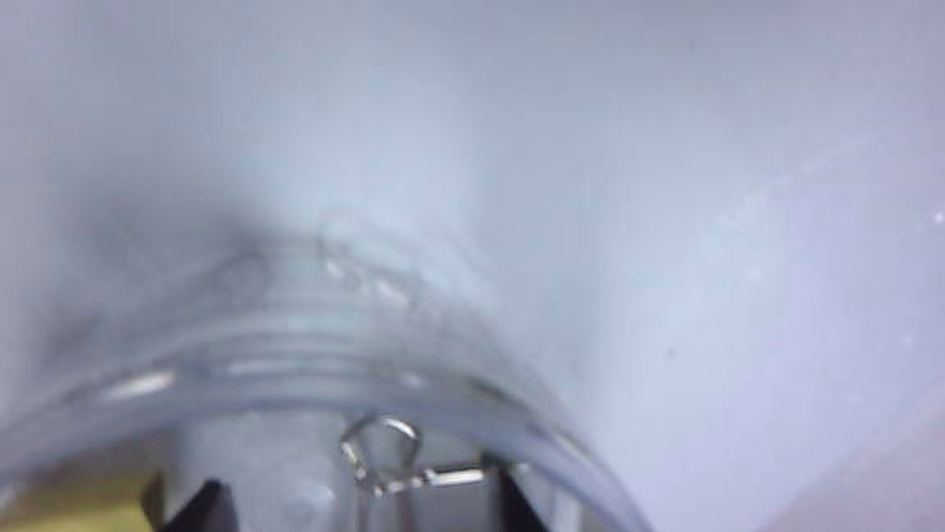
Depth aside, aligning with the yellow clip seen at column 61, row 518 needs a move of 4.6 cm left and 1.6 cm down.
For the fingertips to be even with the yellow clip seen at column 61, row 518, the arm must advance 0.9 cm.
